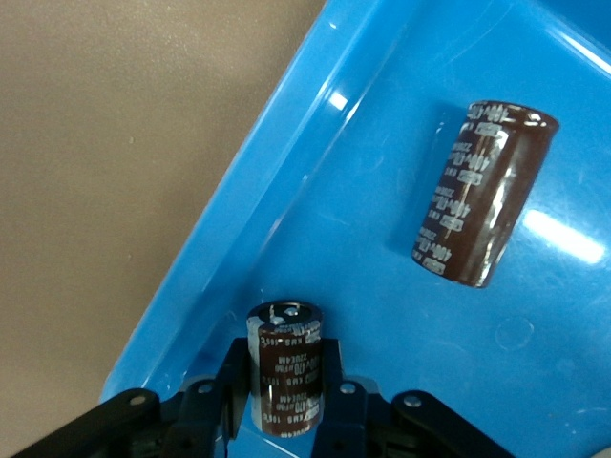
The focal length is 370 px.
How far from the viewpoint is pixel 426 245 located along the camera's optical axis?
5.25 inches

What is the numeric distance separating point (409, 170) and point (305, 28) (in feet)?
0.22

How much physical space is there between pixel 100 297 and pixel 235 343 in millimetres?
67

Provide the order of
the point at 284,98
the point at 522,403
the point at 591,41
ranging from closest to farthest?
the point at 284,98 → the point at 591,41 → the point at 522,403

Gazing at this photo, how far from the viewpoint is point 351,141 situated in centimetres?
14.6

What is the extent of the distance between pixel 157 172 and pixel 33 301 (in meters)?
0.09

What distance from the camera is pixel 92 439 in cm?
9.2

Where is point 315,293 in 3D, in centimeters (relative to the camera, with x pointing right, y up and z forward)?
(0.3, -2.6, 16.0)

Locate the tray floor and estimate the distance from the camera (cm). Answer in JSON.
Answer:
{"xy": [315, 210], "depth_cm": 15.2}

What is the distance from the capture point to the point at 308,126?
11.9 centimetres

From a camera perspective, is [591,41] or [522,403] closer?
[591,41]

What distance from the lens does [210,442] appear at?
0.09 metres

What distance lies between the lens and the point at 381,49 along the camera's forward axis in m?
0.13

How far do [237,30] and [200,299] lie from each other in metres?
0.10

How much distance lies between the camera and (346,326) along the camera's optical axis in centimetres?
16.3

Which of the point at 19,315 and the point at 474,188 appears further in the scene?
the point at 19,315

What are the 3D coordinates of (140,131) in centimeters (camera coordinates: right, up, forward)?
(-6.9, 4.2, 15.1)

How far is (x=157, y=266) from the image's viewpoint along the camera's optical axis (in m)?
0.16
